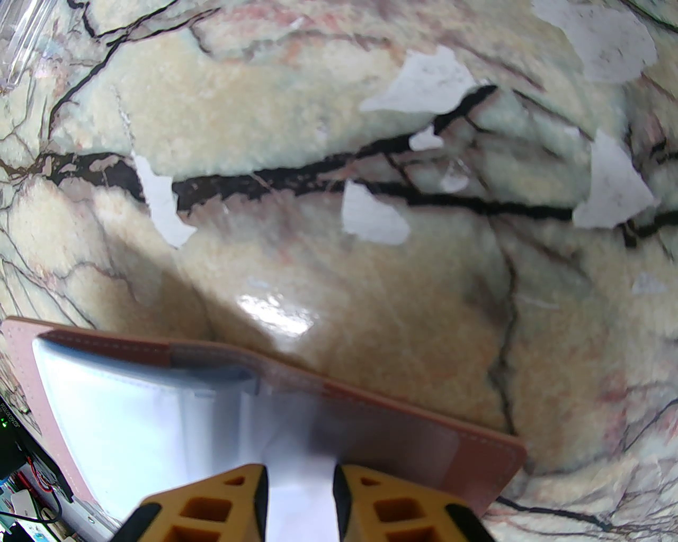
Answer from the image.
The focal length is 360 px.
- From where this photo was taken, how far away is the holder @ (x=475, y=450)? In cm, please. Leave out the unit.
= 7.4
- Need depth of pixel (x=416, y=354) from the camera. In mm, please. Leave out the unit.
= 76
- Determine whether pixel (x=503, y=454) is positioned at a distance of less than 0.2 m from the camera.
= yes
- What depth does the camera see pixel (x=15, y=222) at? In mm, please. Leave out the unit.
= 134
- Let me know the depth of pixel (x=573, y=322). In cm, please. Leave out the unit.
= 6.0
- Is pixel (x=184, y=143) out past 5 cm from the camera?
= yes
